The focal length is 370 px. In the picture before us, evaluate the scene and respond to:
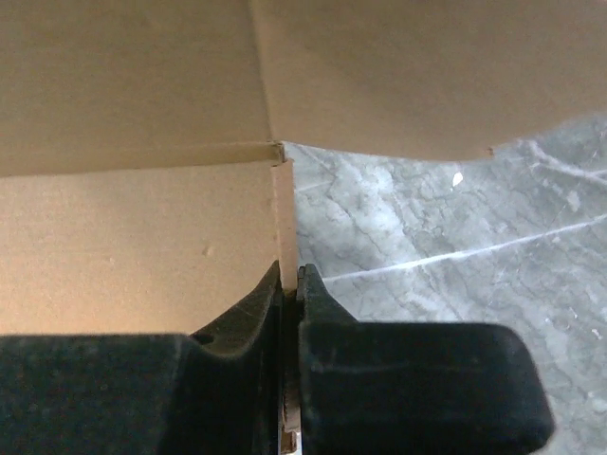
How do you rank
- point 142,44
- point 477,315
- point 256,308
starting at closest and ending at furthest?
point 256,308, point 142,44, point 477,315

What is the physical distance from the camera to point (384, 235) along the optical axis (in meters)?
0.164

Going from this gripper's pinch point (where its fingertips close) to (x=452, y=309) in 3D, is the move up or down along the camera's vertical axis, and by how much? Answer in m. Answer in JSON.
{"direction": "down", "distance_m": 0.022}

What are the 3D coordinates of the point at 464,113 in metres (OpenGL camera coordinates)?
(0.064, 0.046, -0.153)

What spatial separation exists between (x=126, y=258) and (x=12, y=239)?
4.7 cm

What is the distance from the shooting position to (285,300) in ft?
0.342

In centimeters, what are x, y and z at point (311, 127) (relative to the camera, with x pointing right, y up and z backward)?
(0.0, 4.0, -15.3)

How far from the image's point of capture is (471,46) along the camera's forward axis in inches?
5.83

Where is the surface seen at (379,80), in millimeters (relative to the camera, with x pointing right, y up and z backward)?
(28, 58, -150)

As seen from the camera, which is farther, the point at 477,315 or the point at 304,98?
the point at 477,315

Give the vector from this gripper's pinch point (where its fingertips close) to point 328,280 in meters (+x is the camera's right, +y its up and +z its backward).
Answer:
(0.011, -0.008, -0.017)

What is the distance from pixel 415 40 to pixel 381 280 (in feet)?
0.331

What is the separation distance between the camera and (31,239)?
153 mm

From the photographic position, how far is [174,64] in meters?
0.146

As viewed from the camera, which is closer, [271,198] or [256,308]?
[256,308]

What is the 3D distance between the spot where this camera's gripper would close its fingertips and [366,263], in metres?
0.033

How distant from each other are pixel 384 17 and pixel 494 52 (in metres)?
0.047

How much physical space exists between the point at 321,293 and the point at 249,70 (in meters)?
0.094

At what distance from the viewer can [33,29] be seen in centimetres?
14.2

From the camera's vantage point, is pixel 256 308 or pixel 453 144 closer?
pixel 256 308

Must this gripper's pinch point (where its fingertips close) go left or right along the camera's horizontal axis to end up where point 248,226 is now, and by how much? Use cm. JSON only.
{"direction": "left", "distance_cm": 2.3}

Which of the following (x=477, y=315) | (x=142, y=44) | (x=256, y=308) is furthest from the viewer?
(x=477, y=315)

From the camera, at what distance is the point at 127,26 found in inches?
5.67

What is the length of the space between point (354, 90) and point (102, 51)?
100mm

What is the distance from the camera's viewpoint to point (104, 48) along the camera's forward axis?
144mm

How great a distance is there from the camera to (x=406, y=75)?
150 mm

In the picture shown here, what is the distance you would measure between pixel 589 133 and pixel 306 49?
0.126 meters
